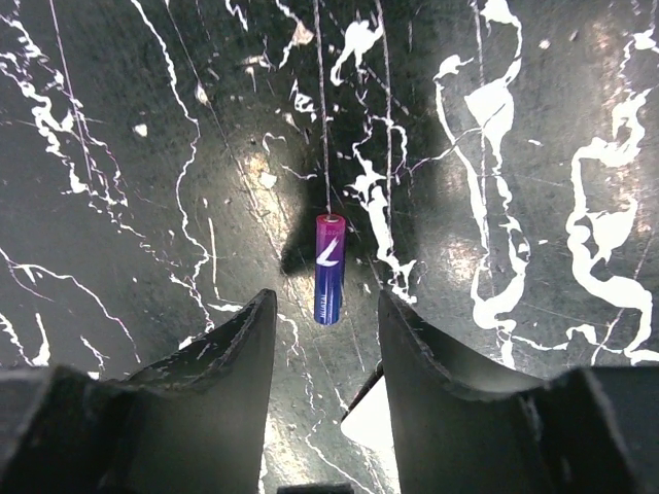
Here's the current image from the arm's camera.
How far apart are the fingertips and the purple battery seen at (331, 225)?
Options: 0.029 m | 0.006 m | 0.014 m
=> 0.029 m
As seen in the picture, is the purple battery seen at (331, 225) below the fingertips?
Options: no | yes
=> no
